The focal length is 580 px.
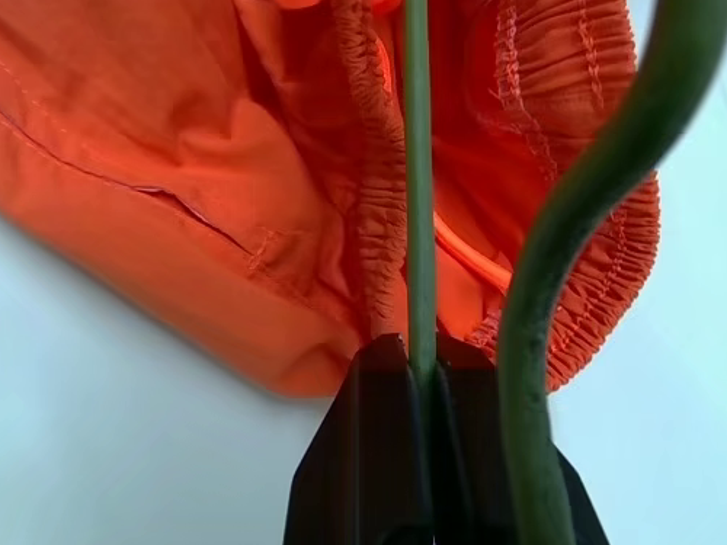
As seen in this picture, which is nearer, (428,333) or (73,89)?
(428,333)

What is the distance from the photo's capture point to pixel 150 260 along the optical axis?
0.13 m

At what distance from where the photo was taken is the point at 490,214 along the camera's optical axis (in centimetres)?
16.1

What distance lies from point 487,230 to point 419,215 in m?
0.08

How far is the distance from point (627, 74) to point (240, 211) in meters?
0.09

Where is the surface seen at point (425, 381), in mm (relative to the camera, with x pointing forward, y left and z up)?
(77, -8, -15)

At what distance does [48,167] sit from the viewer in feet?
0.41

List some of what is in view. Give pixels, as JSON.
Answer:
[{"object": "wire hanger", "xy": [418, 166]}]

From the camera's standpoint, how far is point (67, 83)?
0.13m

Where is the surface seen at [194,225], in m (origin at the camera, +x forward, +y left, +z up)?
(0.129, 0.038, 0.010)

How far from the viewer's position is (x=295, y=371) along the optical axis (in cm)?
13.8

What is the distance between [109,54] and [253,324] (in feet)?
0.24

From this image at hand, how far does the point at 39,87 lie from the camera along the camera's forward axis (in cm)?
13.2

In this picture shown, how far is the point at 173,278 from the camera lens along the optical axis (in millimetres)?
129

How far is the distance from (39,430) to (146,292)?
0.130ft

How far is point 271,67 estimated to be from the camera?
0.14 meters

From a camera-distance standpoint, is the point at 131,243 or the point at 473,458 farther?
the point at 131,243
